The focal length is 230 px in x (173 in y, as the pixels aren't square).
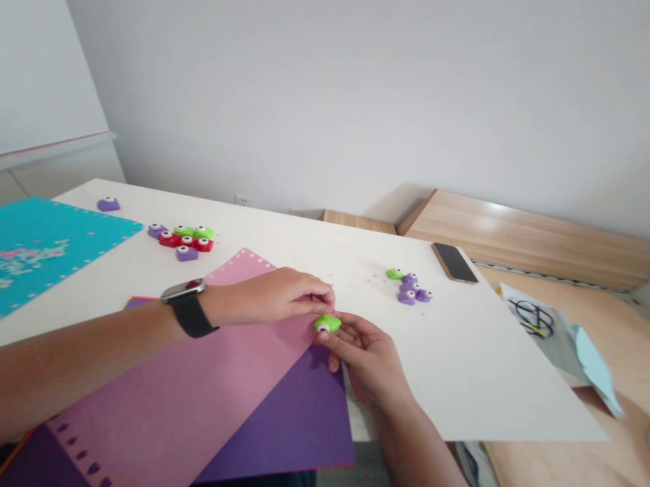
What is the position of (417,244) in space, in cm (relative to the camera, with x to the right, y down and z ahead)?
(27.2, 0.3, 68.5)

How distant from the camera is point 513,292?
3.199 feet

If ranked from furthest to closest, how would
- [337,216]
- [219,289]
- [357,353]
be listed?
[337,216] → [357,353] → [219,289]

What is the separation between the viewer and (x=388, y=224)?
127.0 cm

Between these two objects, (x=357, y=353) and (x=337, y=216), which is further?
(x=337, y=216)

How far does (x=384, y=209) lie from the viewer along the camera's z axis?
1215 mm

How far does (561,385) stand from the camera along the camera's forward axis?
426 mm

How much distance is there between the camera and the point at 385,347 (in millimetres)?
297

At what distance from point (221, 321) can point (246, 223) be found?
0.344m

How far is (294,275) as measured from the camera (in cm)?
28.1

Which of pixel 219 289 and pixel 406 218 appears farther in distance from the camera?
pixel 406 218

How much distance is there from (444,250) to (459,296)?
0.197m

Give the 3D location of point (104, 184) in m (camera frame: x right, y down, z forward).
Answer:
(-0.475, -0.168, 0.475)

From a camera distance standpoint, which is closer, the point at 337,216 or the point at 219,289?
the point at 219,289

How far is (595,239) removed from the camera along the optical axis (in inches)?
49.97

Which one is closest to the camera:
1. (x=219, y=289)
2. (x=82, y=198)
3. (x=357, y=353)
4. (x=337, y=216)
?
(x=219, y=289)

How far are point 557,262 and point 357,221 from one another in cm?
123.8

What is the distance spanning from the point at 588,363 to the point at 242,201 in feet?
4.887

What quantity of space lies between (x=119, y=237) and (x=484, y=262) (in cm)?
156.9

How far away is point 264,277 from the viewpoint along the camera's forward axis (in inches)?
10.64

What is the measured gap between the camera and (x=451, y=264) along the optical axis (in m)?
0.630

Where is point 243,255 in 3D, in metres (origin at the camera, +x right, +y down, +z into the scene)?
(-0.137, 0.027, 0.388)

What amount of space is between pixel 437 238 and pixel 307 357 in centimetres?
105.1
